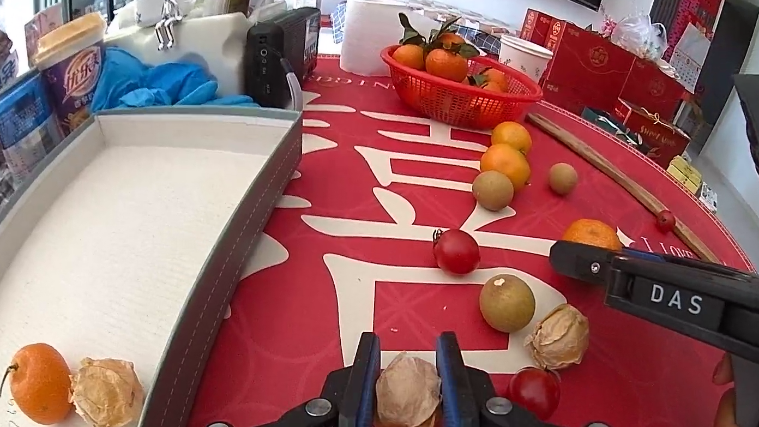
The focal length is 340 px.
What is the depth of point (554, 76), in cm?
115.1
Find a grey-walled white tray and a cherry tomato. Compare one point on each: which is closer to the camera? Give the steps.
Grey-walled white tray: at (119, 254), depth ~ 13.6 cm
Cherry tomato: at (455, 249), depth ~ 16.1 cm
Compare the depths: 13.6 < 16.1
Closer: grey-walled white tray
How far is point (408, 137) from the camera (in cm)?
26.7
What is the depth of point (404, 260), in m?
0.174
